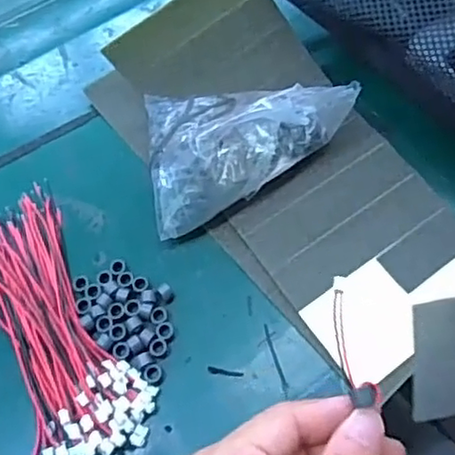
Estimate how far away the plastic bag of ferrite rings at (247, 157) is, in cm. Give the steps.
Opposite edges: (143, 99), (357, 98)
Real span ≈ 14.2 cm
Apparent span = √((357 - 143)² + (99 - 98)²) = 214 px
Focal length ≈ 630 px
Distance = focal length · real span / apparent span = 630 · 14.2 / 214 = 41.8 cm
